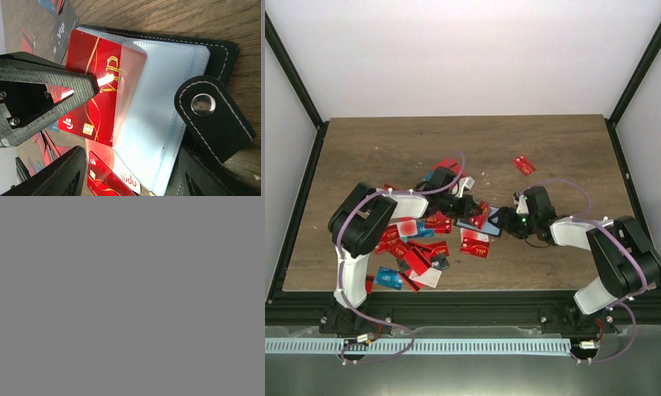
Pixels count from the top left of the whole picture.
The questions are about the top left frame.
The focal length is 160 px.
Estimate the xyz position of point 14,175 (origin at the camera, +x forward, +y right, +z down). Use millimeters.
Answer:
(643, -470, 315)

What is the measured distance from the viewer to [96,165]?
0.570 feet

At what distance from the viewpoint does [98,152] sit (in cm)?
16.7

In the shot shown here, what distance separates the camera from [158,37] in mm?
106

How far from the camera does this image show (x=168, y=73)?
0.294 feet

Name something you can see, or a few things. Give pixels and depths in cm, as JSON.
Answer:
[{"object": "card holder", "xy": [222, 53], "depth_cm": 7.5}]

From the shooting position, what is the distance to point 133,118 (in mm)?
113

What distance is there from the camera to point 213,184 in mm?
61

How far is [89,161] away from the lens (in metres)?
0.183

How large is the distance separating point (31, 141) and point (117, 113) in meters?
0.381

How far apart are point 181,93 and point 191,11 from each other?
50 millimetres

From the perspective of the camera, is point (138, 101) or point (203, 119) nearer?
point (203, 119)

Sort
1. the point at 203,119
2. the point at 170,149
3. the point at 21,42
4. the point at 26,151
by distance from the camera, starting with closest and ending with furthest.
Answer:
the point at 203,119 → the point at 170,149 → the point at 21,42 → the point at 26,151

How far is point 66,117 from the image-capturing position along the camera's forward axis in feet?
0.438

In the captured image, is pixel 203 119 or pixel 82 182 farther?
pixel 82 182

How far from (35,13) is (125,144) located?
300 mm

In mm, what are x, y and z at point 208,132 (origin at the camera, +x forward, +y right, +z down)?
(71, 35, 16)

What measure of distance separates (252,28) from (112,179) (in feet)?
0.516
